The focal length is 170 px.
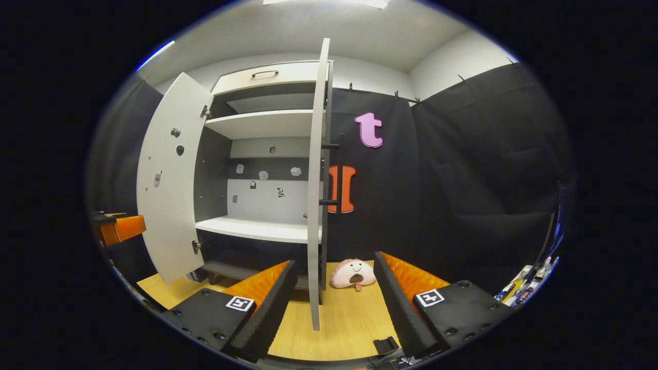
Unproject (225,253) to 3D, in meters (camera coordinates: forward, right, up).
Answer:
(0.617, -0.499, -0.350)

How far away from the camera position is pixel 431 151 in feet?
3.176

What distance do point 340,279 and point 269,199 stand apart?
542 millimetres

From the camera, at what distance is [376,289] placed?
0.626 metres

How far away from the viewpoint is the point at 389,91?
1.184m

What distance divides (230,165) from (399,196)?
102.9cm

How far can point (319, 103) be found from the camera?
0.788ft

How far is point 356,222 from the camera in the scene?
993 millimetres

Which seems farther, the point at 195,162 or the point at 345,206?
the point at 345,206

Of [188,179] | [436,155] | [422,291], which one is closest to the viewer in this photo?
[422,291]

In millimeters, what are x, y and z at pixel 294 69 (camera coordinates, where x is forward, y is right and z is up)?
(515, -152, 581)

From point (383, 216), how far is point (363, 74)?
4.857 feet

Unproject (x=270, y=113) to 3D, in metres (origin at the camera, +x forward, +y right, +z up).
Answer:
(0.508, -0.215, 0.310)

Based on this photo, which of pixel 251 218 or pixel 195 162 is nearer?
pixel 195 162

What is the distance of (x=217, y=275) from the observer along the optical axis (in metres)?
0.538

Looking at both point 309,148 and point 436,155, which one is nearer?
point 309,148

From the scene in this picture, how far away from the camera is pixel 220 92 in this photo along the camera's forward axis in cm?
48.2

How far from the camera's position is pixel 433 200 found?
3.077ft

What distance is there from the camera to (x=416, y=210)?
3.312ft

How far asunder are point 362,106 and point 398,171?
0.592 m

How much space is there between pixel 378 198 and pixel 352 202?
16.9 centimetres

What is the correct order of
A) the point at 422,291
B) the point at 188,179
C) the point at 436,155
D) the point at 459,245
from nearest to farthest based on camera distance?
the point at 422,291 < the point at 188,179 < the point at 459,245 < the point at 436,155

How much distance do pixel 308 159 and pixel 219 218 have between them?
531 millimetres
